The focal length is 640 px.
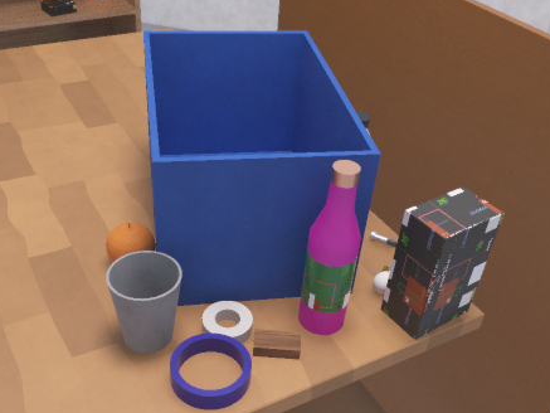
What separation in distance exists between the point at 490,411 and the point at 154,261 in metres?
0.947

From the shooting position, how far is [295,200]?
75.7cm

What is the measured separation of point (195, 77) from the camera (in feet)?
3.420

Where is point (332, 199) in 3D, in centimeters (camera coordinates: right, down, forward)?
(6.3, -0.7, 70.3)

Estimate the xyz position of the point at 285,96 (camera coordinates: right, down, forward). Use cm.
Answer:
(1.6, -18.6, 109.3)

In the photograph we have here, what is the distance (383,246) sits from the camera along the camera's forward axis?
95.8 cm

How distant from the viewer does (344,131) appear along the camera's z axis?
84.5 centimetres

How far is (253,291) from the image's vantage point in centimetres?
83.2

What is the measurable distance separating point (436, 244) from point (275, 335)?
220 millimetres

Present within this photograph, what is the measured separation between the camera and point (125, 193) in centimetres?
101.9

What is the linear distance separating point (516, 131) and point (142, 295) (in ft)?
2.413

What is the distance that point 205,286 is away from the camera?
2.662ft

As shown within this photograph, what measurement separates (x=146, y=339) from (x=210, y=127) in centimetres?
46.8

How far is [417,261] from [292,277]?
0.165m

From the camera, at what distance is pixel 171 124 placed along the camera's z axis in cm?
108.3

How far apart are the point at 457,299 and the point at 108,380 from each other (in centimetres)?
44.2

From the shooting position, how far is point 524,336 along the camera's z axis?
4.062ft

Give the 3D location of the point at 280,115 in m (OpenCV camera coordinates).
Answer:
(0.008, -0.157, 1.112)
